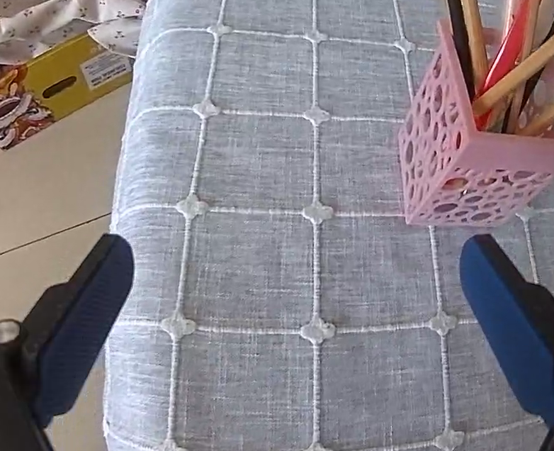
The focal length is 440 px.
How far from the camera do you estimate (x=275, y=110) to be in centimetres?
28.0

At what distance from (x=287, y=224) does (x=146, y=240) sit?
0.082 meters

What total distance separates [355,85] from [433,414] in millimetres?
222

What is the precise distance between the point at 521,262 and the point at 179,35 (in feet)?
0.951

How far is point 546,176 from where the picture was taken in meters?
0.199

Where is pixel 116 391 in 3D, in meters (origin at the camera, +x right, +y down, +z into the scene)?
(-0.086, 0.094, 0.215)

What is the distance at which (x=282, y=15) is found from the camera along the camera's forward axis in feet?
1.017

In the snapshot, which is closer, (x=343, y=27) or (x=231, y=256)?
(x=231, y=256)

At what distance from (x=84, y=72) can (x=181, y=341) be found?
1.634 ft

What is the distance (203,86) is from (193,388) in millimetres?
192

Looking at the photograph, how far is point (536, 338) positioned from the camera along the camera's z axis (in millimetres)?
74

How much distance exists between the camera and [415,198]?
0.797 feet

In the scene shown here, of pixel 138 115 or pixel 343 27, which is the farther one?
pixel 343 27

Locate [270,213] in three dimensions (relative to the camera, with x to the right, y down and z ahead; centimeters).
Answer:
(-0.4, -0.7, 25.5)

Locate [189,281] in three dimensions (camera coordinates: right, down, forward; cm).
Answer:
(-4.8, 3.2, 23.6)

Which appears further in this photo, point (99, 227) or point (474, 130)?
point (99, 227)

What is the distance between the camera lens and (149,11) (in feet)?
1.097

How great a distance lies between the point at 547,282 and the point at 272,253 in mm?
180

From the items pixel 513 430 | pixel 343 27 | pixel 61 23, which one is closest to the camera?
pixel 513 430

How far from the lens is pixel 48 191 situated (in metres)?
0.579

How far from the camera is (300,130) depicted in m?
0.276

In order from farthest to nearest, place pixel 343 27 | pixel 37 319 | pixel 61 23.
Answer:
pixel 61 23 > pixel 343 27 > pixel 37 319

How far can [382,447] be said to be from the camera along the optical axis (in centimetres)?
20.9
